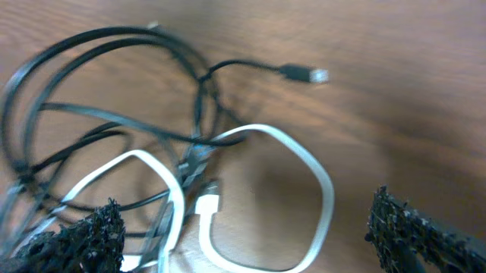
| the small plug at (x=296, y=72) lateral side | Right |
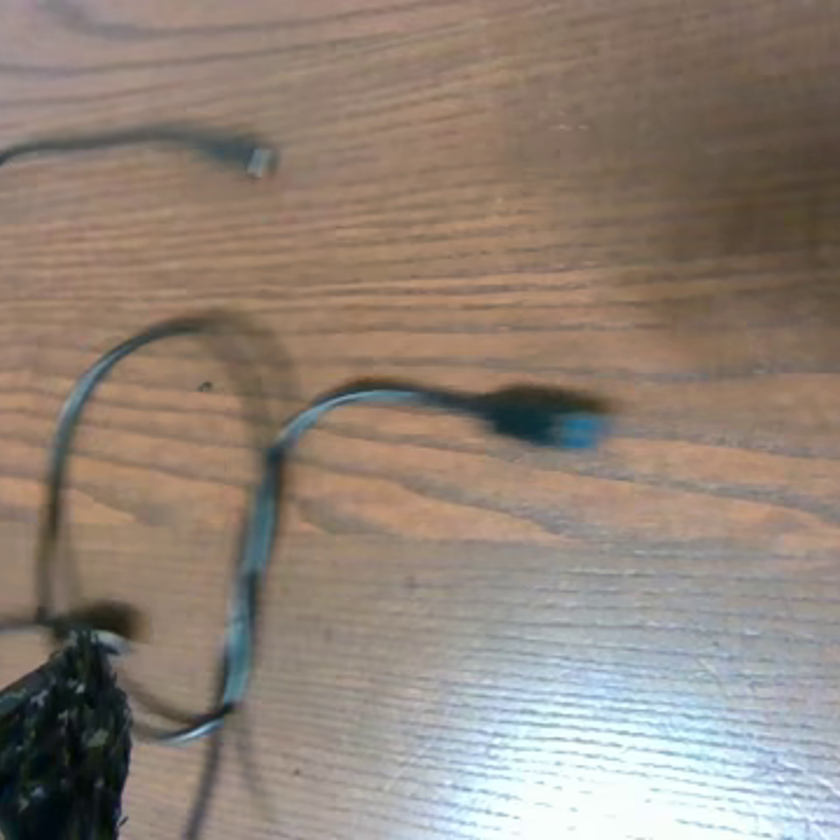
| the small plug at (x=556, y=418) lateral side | Right |
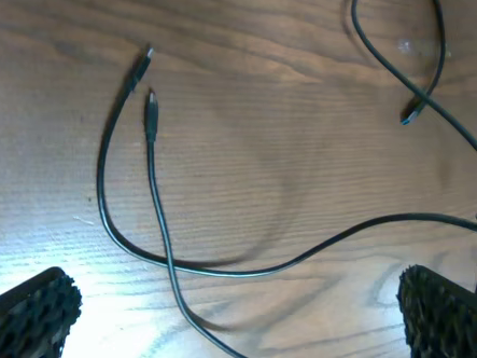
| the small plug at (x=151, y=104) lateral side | Left |
